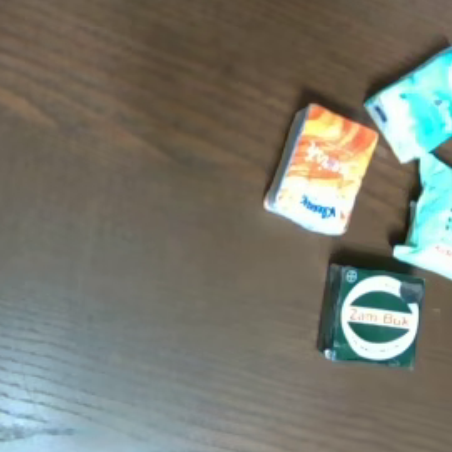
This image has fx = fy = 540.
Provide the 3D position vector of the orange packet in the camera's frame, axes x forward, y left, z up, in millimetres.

(349, -44, 15)

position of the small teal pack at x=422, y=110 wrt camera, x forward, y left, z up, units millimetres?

(367, -122, 75)

